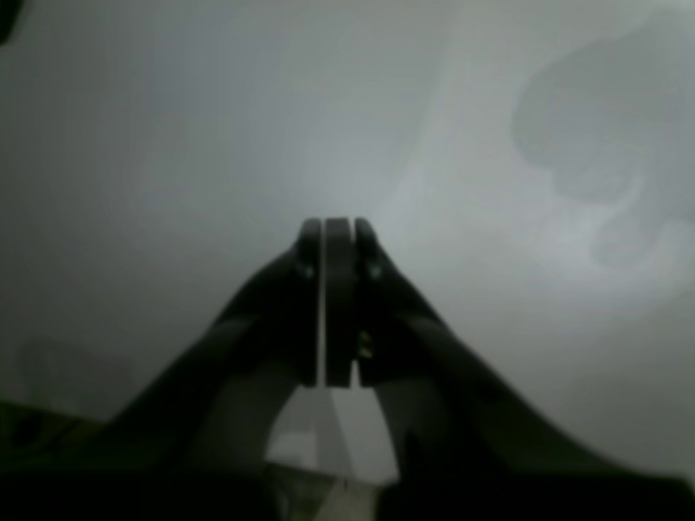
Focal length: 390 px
1. Which is nearer in depth, the surface at (x=632, y=262) or the bare table @ (x=80, y=181)?
The surface at (x=632, y=262).
2. dist the bare table @ (x=80, y=181) to the surface at (x=632, y=262)? (Unit: m)
About 0.336 m.
3. How much further from the camera does the surface at (x=62, y=225) appear to be than the surface at (x=648, y=356)? (Unit: m)
About 0.097 m.
4. From the camera's point of view, is the surface at (x=145, y=134) more than 0.7 m away? Answer yes or no.
No.
5. The surface at (x=61, y=52) — depth? (Unit: m)
About 0.307 m.
6. If I'm looking through this camera, how far away is the surface at (x=10, y=265)? (Unit: m)
About 0.273 m.
7. Guess how far the surface at (x=82, y=188) is from the lens. (Unit: m)
About 0.271 m.
8. Say how far the surface at (x=648, y=356) is from the surface at (x=62, y=225). (Unit: m)
About 0.350 m.
